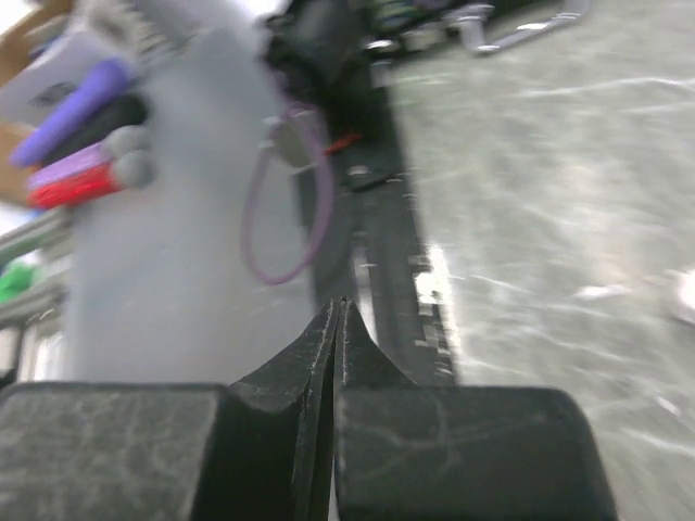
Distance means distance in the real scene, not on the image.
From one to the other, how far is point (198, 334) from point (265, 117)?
273 mm

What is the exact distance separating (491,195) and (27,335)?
2.132 feet

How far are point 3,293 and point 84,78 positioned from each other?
0.344 m

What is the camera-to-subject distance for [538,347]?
0.326 m

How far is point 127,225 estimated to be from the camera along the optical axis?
58.1cm

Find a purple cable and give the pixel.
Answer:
[285,206]

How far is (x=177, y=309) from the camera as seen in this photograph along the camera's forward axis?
19.35 inches

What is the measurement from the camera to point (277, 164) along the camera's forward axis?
495 millimetres

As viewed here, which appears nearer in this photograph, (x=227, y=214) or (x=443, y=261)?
(x=443, y=261)

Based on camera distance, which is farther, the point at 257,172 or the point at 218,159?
the point at 218,159

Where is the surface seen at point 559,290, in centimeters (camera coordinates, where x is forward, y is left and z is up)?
(33.2, -16.0, -2.5)

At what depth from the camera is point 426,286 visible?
378 mm

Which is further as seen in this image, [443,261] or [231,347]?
[231,347]

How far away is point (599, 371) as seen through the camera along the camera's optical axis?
0.998ft

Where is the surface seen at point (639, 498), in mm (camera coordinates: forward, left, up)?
(274, -184, -156)

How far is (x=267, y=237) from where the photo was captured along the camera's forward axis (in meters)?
0.468

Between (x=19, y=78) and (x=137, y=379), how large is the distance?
488 millimetres

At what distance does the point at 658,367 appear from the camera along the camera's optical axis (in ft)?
0.954
